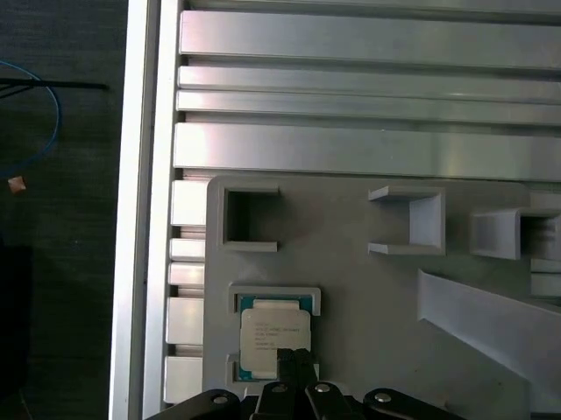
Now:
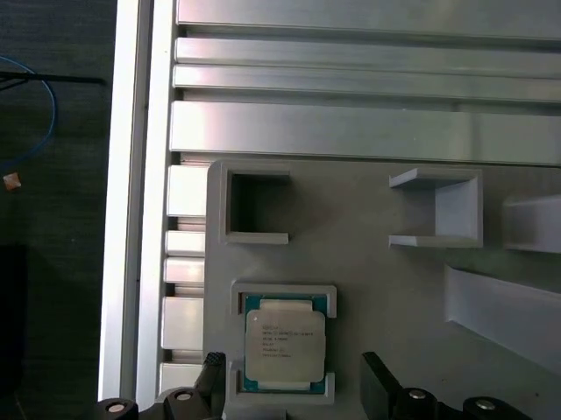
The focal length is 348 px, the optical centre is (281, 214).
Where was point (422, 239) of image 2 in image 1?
[392, 247]
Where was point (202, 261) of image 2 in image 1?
[202, 265]
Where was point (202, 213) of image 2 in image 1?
[203, 223]
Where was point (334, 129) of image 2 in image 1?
[320, 148]
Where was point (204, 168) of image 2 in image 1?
[204, 183]
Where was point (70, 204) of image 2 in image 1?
[74, 207]
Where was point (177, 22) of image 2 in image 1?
[180, 52]
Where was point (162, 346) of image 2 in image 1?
[167, 341]
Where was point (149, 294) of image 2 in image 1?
[155, 295]
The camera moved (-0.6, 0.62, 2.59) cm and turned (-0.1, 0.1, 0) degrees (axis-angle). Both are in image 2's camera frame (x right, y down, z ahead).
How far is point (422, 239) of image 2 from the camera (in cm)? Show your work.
Match in image 1: (392, 247)
Lens distortion: small
Without the rotation = (392, 247) rotated by (0.1, -0.1, 0) degrees = (391, 246)
Parallax in x = 391 - 422 = -31 px
Pixels from centre = 391 - 281 = 110 px
Depth = (focal length * move right - pixels from centre * move ahead) / parallax = (348 * (-0.6) - 110 * 2.59) / (-31) = (-208.8 - 284.9) / (-31) = -493.7 / (-31) = 15.9 cm
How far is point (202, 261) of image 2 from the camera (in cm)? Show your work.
Match in image 1: (202, 265)
Lens distortion: small
Without the rotation = (202, 265) rotated by (0.1, -0.1, 0) degrees = (201, 264)
Parallax in y = 264 - 261 = 3 px, too small to triangulate
Depth: about 20.9 cm
